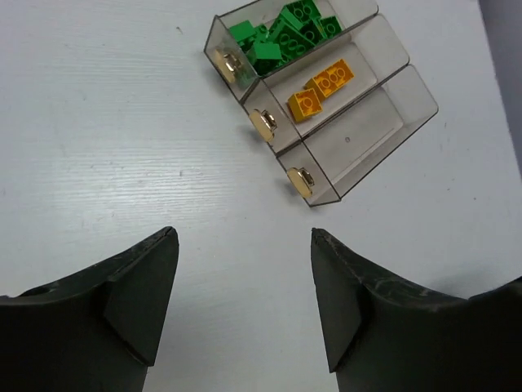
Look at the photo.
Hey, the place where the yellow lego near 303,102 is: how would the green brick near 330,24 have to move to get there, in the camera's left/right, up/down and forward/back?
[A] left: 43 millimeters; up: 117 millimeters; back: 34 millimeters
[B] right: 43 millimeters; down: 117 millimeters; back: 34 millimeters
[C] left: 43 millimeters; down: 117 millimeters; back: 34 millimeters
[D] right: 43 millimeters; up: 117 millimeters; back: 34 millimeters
C
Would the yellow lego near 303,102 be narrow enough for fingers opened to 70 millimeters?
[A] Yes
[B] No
A
